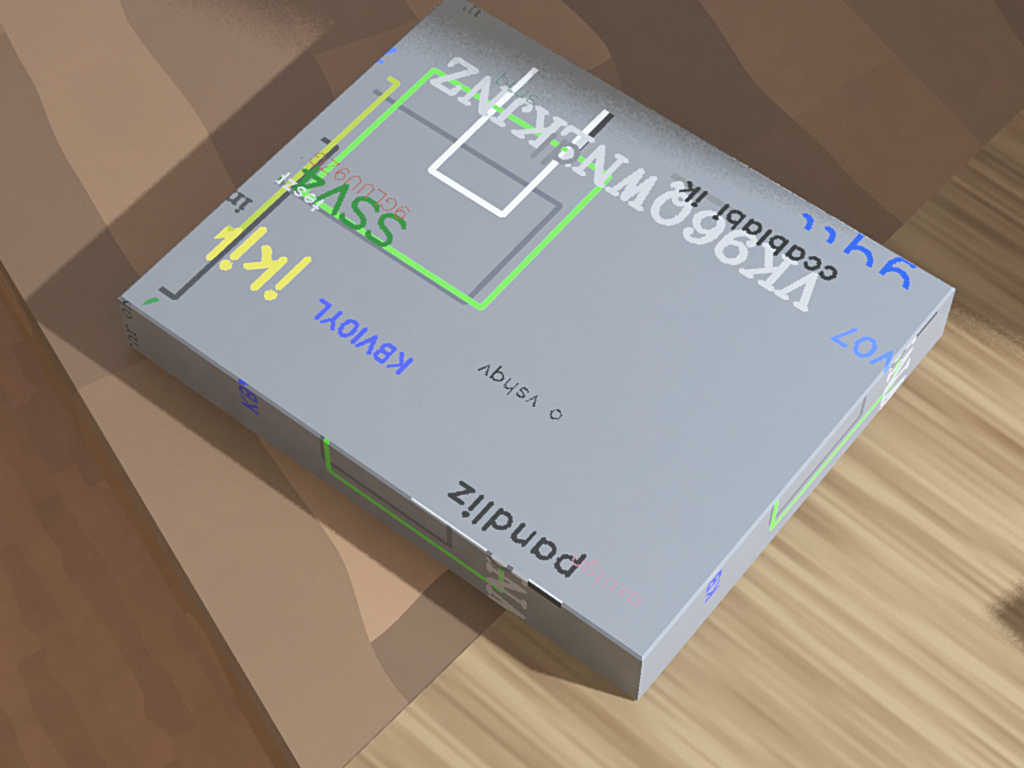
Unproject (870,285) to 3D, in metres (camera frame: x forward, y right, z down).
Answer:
(0.644, 0.101, -0.028)

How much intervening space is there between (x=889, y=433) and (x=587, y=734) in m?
0.128

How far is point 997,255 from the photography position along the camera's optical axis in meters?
0.681

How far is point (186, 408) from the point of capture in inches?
25.53

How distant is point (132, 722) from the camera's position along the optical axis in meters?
1.467

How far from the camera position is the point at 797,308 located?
639 millimetres

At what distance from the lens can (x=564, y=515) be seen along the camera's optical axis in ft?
1.973

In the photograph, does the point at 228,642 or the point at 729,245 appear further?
the point at 729,245

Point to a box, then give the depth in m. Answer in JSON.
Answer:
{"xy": [540, 334], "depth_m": 0.634}

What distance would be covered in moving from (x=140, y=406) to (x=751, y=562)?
0.178 metres

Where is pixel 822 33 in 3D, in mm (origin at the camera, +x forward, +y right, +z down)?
(730, 99, -112)

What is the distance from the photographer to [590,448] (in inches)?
24.14

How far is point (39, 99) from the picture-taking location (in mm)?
712

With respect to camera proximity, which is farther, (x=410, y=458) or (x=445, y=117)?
(x=445, y=117)

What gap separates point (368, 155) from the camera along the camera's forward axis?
0.669 m

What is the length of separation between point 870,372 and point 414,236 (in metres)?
0.135

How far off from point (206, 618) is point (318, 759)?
52mm

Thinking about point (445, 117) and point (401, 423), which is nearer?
point (401, 423)
